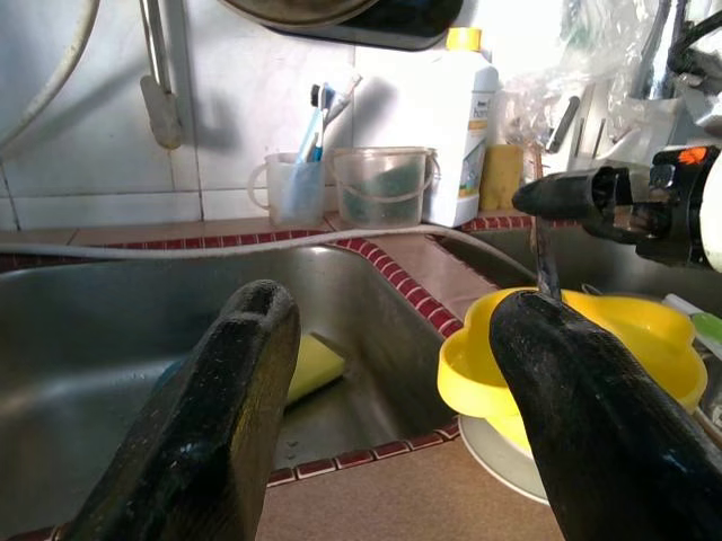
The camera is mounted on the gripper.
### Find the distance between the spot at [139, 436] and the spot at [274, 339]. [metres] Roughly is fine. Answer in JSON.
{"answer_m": 0.03}

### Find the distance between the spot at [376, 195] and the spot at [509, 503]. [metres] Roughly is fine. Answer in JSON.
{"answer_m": 0.35}

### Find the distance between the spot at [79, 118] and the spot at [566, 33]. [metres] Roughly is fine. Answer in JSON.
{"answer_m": 0.58}

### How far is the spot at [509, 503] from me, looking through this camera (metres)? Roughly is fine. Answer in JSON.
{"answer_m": 0.21}

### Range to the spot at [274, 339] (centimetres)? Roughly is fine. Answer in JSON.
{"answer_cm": 8}

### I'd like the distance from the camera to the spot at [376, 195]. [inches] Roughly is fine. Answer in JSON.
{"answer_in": 20}

